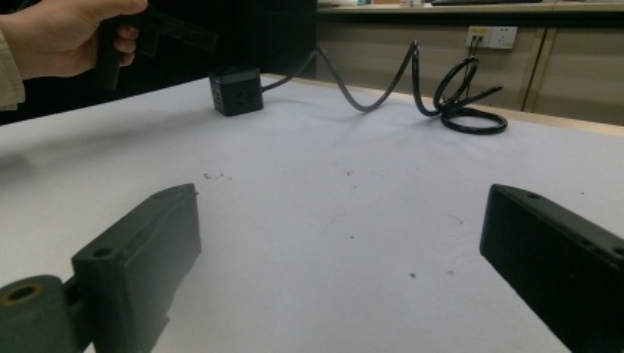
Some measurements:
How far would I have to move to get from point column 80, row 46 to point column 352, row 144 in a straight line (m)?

The straight-line distance between point column 80, row 46 and point column 352, row 144 is 0.31 m.

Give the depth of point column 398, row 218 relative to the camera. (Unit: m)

The depth of point column 398, row 218 is 0.23 m.

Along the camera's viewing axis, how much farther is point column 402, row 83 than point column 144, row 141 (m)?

Behind point column 144, row 141, at a greater camera distance, sits point column 402, row 83, by 1.19 m.

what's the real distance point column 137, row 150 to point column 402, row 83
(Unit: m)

A string stretched from point column 137, row 150 to point column 402, row 83 would measure 1.43 m.

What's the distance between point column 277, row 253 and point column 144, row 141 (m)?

Point column 144, row 141 lies at a distance from point column 277, row 253 of about 0.26 m.

